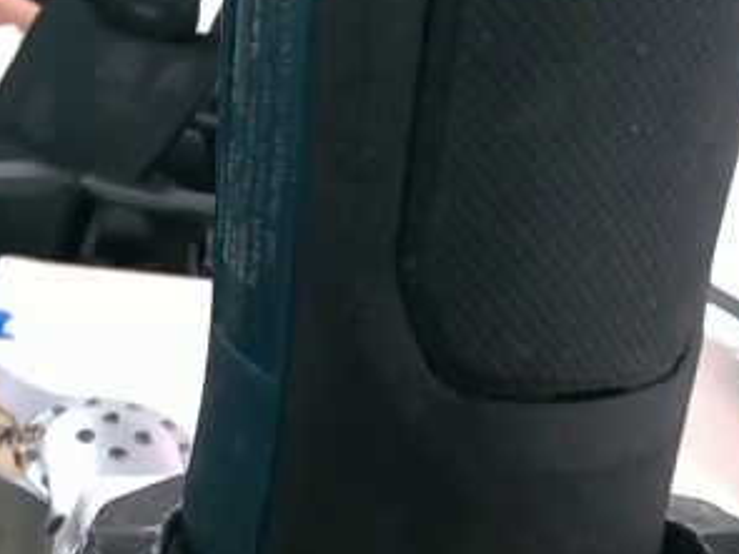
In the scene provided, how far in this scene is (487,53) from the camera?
5.9cm

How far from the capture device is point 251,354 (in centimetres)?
6.6

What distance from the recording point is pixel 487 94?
5.9cm

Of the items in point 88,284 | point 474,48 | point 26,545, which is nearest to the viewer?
point 474,48

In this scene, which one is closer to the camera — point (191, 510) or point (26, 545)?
point (191, 510)

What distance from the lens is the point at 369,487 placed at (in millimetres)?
63

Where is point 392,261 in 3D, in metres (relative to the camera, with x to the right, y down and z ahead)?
(0.001, -0.001, 0.061)

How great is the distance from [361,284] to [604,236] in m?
0.015

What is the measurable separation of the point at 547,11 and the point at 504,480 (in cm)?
2.9

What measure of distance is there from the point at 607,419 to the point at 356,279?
0.063 ft

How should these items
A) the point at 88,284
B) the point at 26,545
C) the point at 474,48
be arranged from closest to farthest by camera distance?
the point at 474,48, the point at 26,545, the point at 88,284

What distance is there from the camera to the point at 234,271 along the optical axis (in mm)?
68

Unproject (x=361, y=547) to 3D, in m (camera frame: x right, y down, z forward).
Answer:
(0.000, 0.018, 0.064)

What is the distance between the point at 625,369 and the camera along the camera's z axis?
0.065m

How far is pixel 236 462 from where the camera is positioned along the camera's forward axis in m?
0.068

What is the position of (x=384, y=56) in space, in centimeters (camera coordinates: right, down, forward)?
(0.1, -1.3, 6.0)

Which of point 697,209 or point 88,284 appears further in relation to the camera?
point 88,284

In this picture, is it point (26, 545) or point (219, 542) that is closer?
point (219, 542)

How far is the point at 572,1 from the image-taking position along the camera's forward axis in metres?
0.058

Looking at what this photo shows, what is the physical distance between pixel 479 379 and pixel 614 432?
1.1cm

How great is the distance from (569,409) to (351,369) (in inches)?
0.56

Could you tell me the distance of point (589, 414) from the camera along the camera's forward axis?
2.52 inches

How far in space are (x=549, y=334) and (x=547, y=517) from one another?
1.3cm
